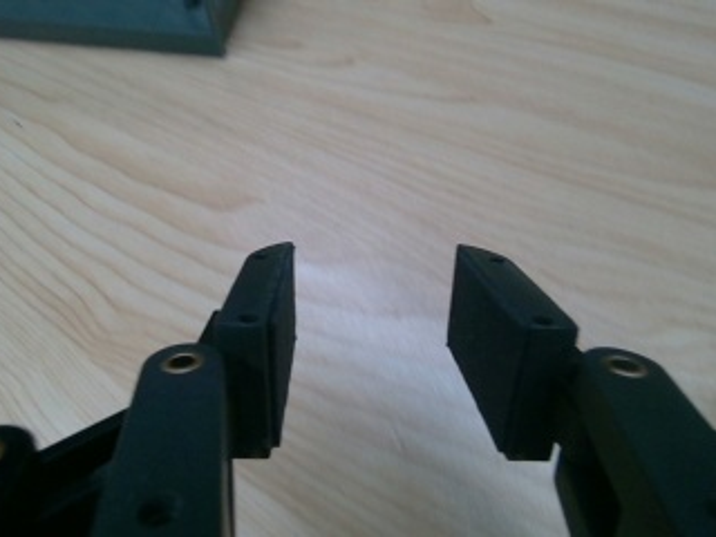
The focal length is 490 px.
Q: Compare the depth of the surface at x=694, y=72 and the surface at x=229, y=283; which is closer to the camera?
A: The surface at x=229, y=283.
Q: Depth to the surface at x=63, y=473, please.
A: 6.2 cm.
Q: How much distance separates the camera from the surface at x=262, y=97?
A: 23.1 cm.
